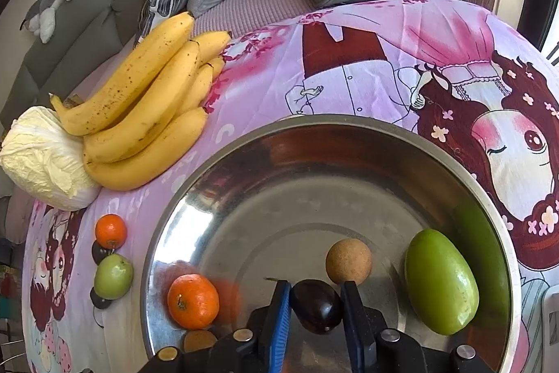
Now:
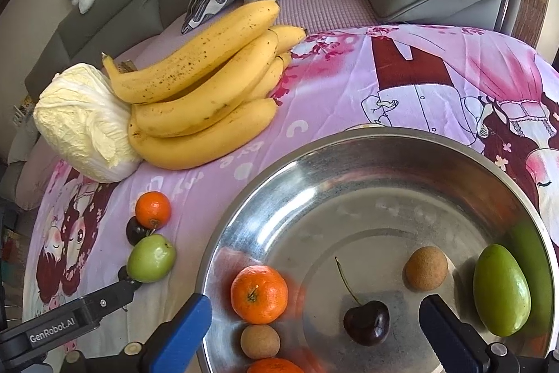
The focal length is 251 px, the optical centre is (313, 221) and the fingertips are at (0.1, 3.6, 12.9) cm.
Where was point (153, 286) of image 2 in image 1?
[120, 301]
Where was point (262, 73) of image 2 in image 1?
[186, 85]
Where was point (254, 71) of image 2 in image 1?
[176, 86]
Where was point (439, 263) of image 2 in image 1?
[355, 256]
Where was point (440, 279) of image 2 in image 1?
[360, 273]
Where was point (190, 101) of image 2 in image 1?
[125, 126]
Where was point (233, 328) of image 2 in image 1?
[180, 335]
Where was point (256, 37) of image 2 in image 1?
[175, 52]
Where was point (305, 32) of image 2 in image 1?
[229, 35]
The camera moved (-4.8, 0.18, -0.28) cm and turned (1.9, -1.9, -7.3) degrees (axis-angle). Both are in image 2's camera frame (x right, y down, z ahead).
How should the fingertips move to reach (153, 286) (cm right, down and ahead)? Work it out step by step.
In image 1: (120, 301)
Lens distortion: too large to triangulate
Depth by eye ≈ 19.5 cm
Right of the camera ≈ -15.0 cm
Down from the camera ≈ 6.0 cm
Offset = (right, down, depth) − fingertips = (-15.0, 6.0, 19.5) − (0.1, 3.6, 12.9) = (-15.1, 2.4, 6.6) cm
If I closed now, would that point be between the fingertips? no
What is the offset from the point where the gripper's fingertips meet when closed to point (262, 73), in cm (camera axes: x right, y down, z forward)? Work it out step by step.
In image 1: (186, 85)
Lens distortion: too large to triangulate
Depth by eye ≈ 19.5 cm
Right of the camera ≈ -4.6 cm
Down from the camera ≈ -13.3 cm
Offset = (right, down, depth) − fingertips = (-4.6, -13.3, 19.5) − (0.1, 3.6, 12.9) = (-4.7, -16.9, 6.6) cm
If I closed now, would that point be between the fingertips? no
